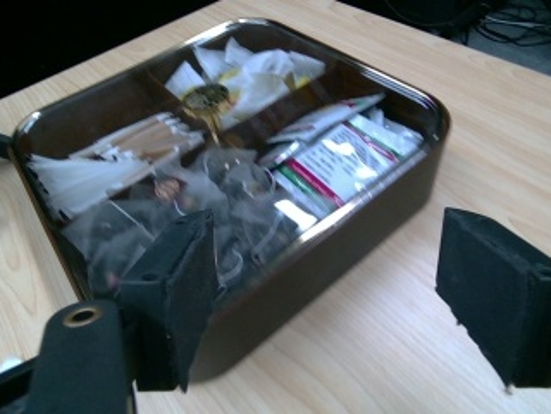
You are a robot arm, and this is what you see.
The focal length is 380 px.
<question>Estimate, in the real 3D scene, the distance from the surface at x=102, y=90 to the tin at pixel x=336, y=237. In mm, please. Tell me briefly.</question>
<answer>Roughly 251 mm.</answer>
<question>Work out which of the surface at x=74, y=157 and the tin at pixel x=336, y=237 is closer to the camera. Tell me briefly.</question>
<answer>The nearer one is the tin at pixel x=336, y=237.</answer>
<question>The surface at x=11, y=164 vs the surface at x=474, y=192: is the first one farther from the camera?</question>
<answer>Yep.</answer>
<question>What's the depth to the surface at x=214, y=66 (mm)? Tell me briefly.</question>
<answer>I'd estimate 354 mm.</answer>
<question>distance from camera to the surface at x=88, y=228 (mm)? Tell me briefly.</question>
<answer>Maybe 232 mm.</answer>
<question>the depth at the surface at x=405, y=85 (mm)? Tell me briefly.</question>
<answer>It's about 267 mm away.</answer>
